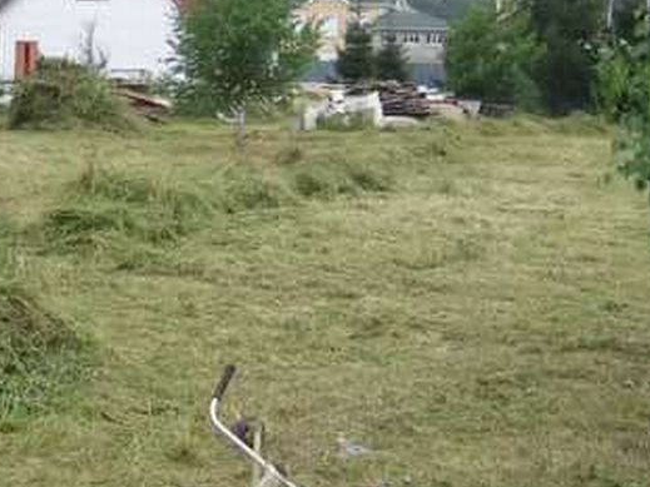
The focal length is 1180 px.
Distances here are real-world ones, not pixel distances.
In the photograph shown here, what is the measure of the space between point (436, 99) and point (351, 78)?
21.4 ft

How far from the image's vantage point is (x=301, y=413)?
17.1ft

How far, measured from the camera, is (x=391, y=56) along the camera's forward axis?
134 ft

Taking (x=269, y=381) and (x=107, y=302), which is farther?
(x=107, y=302)

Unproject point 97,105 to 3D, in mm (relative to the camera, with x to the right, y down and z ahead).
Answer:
(-4609, -2783, 23653)

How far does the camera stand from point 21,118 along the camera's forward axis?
23.0 meters

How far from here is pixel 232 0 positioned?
20.0 meters

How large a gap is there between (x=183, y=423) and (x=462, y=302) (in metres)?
3.27

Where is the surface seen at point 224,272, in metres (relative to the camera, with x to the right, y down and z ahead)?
(-0.71, 0.20, 8.41)

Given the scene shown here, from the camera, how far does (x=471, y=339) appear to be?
6785mm

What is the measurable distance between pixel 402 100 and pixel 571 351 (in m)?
25.5

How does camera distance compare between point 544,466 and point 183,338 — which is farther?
point 183,338

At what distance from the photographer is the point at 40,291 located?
687 centimetres

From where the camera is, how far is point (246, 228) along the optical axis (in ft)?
34.2

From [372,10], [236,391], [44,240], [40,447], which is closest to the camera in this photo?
[40,447]

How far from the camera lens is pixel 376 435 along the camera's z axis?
4990 millimetres

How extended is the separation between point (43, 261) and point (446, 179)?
25.5 ft

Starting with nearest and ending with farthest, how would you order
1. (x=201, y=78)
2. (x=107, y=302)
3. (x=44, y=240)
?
(x=107, y=302) → (x=44, y=240) → (x=201, y=78)

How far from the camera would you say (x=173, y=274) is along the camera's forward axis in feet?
27.4

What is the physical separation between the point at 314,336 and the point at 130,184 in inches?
168

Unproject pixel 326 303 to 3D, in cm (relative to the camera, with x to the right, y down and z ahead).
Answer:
(0, 37, 754)

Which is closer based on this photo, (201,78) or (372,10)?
(201,78)

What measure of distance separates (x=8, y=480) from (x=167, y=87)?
17.7 m
